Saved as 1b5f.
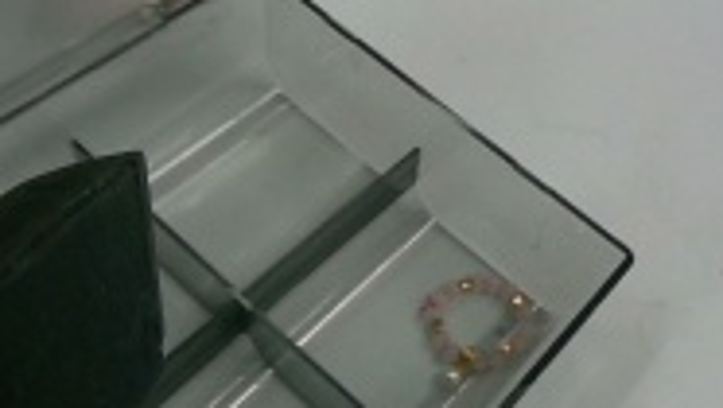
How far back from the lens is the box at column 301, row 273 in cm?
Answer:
Roughly 22.0 cm.
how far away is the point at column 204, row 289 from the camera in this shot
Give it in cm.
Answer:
Roughly 21.5 cm.
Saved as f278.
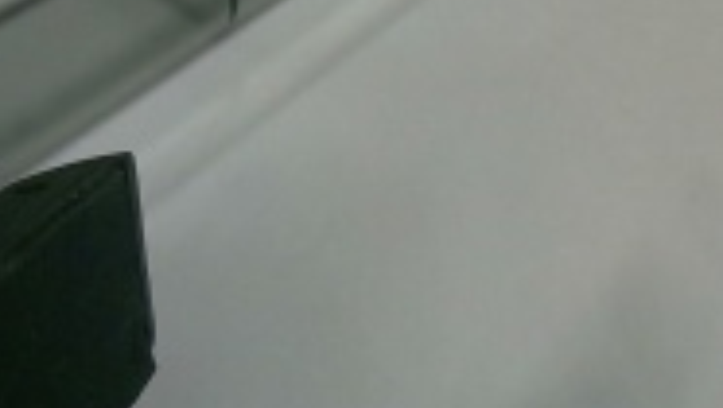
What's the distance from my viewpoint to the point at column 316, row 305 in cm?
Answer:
Roughly 17.0 cm.
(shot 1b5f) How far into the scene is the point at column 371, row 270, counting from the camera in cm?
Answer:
Roughly 22.9 cm.
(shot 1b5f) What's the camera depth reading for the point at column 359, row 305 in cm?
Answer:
Roughly 22.4 cm.
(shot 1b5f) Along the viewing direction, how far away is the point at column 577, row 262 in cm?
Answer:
Roughly 20.1 cm.
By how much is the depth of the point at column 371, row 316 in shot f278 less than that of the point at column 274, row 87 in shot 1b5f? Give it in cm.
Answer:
8.8 cm.
